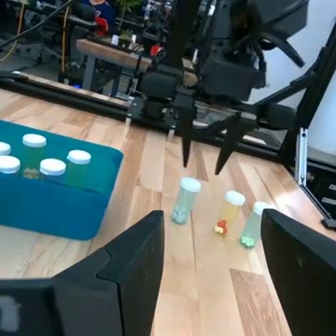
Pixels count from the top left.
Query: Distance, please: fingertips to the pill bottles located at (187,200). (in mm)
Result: around 298 millimeters
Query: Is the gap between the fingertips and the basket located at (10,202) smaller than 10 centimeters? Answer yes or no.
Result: no
